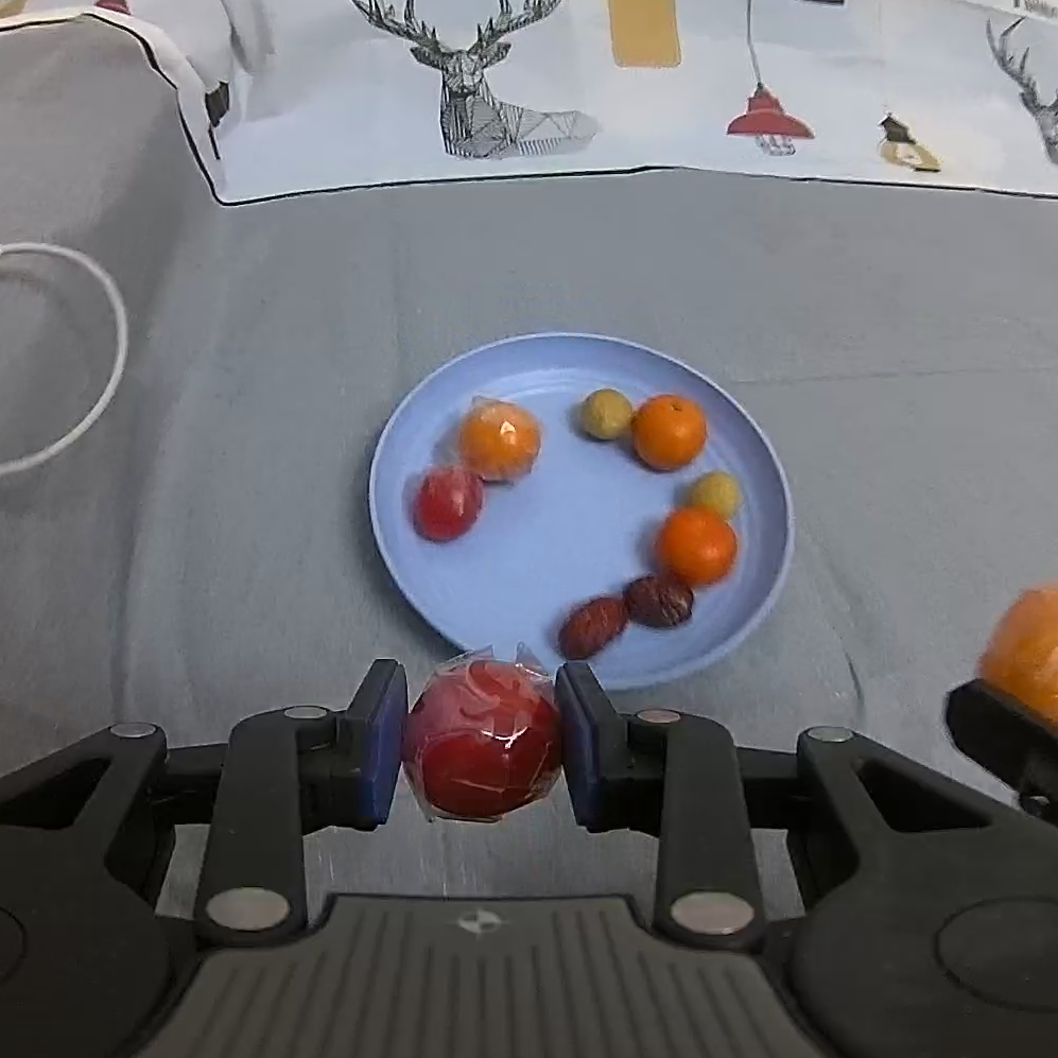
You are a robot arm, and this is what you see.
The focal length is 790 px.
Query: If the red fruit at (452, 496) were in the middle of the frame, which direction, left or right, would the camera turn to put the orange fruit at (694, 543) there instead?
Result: right
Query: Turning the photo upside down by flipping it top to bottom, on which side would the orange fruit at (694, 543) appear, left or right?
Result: right
